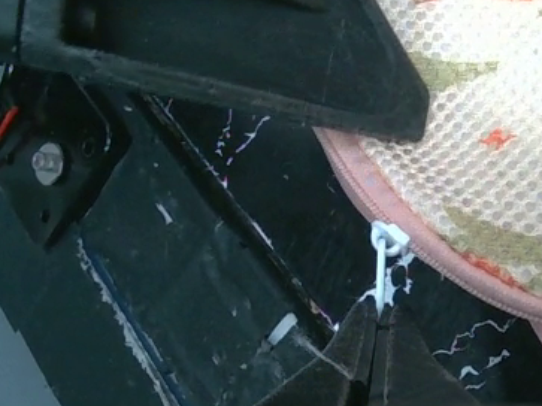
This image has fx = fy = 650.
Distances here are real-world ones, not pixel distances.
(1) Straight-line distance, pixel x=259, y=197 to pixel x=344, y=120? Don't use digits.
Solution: One hundred seven millimetres
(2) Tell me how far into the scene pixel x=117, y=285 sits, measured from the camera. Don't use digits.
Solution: Two hundred ninety-two millimetres
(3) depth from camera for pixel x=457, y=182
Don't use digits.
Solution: One hundred thirty-four millimetres
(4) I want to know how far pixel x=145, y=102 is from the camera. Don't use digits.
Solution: Two hundred ninety-five millimetres
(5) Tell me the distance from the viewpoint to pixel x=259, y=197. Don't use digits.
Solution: Two hundred forty-four millimetres
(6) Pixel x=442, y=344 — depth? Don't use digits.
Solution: One hundred ninety-one millimetres
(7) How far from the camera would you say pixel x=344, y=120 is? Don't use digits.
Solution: One hundred forty millimetres
